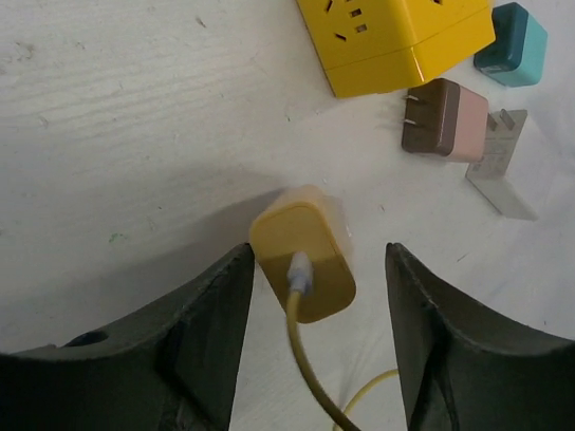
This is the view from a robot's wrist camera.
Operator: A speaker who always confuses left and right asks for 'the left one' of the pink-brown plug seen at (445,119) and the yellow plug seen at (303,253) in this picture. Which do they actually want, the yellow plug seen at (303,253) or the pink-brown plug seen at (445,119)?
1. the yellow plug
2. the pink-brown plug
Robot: 2. the pink-brown plug
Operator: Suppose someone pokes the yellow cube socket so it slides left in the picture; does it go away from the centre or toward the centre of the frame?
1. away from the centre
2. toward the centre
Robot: 2. toward the centre
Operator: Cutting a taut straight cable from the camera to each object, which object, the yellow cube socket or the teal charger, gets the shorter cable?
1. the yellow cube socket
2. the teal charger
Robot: 1. the yellow cube socket
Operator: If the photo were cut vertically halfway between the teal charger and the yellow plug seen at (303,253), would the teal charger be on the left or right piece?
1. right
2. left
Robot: 1. right
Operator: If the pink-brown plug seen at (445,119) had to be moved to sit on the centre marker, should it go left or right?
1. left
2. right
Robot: 1. left
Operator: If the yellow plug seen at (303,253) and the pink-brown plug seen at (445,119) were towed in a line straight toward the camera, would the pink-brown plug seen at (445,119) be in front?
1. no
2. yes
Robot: 1. no
